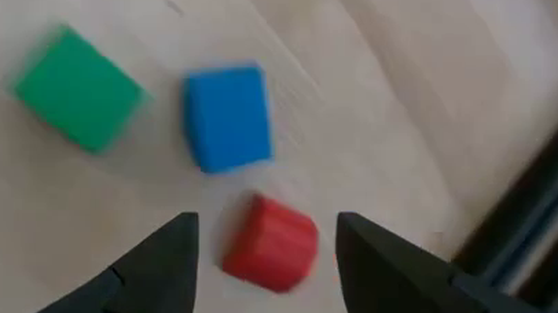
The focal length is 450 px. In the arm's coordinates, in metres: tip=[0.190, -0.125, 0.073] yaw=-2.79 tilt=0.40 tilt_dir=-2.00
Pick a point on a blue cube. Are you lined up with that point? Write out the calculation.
Blue cube: at (228, 117)
Where the gripper would land: (190, 181)
Error right in the image ≈ 0.010 m
Error up in the image ≈ 0.027 m
Image right, in the arm's axes = (cos(yaw), sin(yaw)) = (cos(-2.79), sin(-2.79)) = (-0.939, -0.344)
Image up, in the arm's axes = (-sin(yaw), cos(yaw)) = (0.344, -0.939)
Move = error right · image right + error up · image up = 0.010 · (-0.939, -0.344) + 0.027 · (0.344, -0.939) = (0.000, -0.029) m
New position = tip + move = (0.190, -0.125) + (0.000, -0.029) = (0.190, -0.154) m
Distance to move = √(0.000² + (-0.029)²) = 0.029 m
Lined up (within 0.02 m)? 0.029 ≥ 0.02, so no
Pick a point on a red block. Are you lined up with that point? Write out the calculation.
Red block: at (272, 243)
Where the gripper would land: (190, 181)
Error right in the image ≈ 0.030 m
Error up in the image ≈ -0.025 m
Image right, in the arm's axes = (cos(yaw), sin(yaw)) = (cos(-2.79), sin(-2.79)) = (-0.939, -0.344)
Image up, in the arm's axes = (-sin(yaw), cos(yaw)) = (0.344, -0.939)
Move = error right · image right + error up · image up = 0.030 · (-0.939, -0.344) + (-0.025) · (0.344, -0.939) = (-0.037, 0.013) m
New position = tip + move = (0.190, -0.125) + (-0.037, 0.013) = (0.153, -0.112) m
Distance to move = √((-0.037)² + 0.013²) = 0.039 m
Lined up (within 0.02 m)? 0.039 ≥ 0.02, so no
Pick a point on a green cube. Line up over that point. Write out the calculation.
Green cube: at (77, 88)
Where the gripper would land: (190, 181)
Error right in the image ≈ -0.045 m
Error up in the image ≈ 0.037 m
Image right, in the arm's axes = (cos(yaw), sin(yaw)) = (cos(-2.79), sin(-2.79)) = (-0.939, -0.344)
Image up, in the arm's axes = (-sin(yaw), cos(yaw)) = (0.344, -0.939)
Move = error right · image right + error up · image up = -0.045 · (-0.939, -0.344) + 0.037 · (0.344, -0.939) = (0.055, -0.019) m
New position = tip + move = (0.190, -0.125) + (0.055, -0.019) = (0.245, -0.144) m
Distance to move = √(0.055² + (-0.019)²) = 0.058 m
Lined up before moving (within 0.02 m)? 0.058 ≥ 0.02, so no
